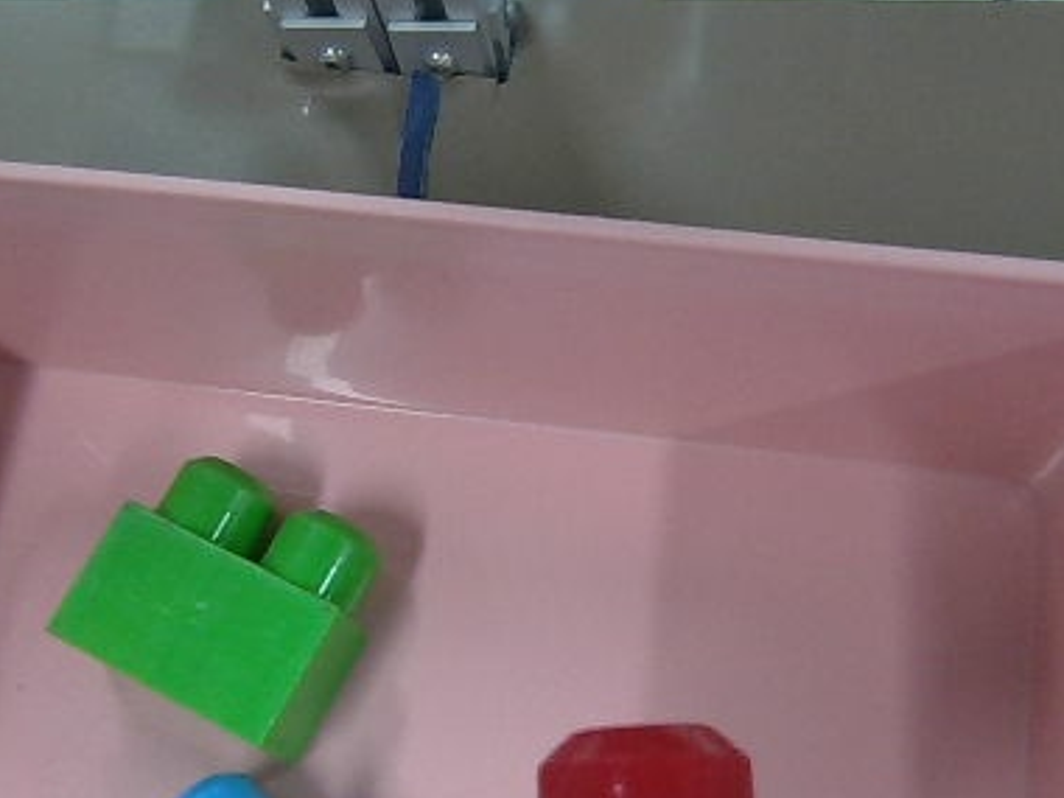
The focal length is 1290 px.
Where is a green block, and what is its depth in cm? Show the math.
Location: (253, 639)
Edge pixels: (111, 529), (354, 663)
Apparent span = √((354 - 111)² + (663 - 529)²) = 277 px
Real span ≈ 6.9 cm
Distance = focal length · real span / apparent span = 1290 · 6.9 / 277 = 32.1 cm
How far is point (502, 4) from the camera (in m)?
0.369
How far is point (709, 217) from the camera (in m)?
0.369
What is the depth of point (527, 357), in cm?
31.6
